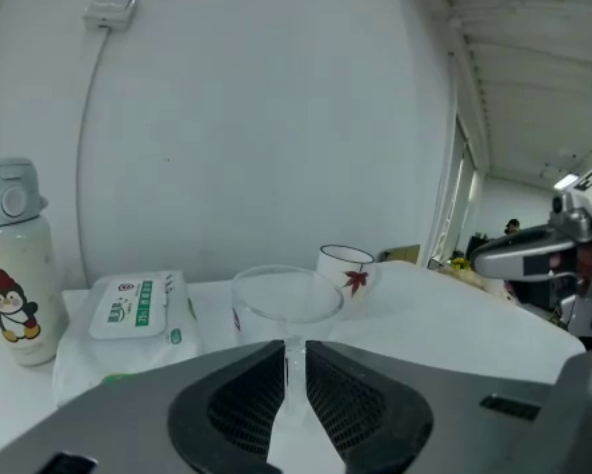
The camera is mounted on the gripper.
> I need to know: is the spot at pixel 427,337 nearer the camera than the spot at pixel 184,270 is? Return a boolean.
true
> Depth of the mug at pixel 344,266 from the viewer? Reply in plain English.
The z-distance from the camera to the mug at pixel 344,266 is 9.5 inches.
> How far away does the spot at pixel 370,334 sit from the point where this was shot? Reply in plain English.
Along the camera's viewing axis, the spot at pixel 370,334 is 9.8 inches out.
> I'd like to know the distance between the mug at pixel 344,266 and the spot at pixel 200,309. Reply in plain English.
Straight-line distance, the mug at pixel 344,266 to the spot at pixel 200,309: 7.8 inches.
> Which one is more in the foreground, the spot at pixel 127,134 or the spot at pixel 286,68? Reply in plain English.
Depth-wise, of the spot at pixel 127,134 and the spot at pixel 286,68, the nearer is the spot at pixel 127,134.
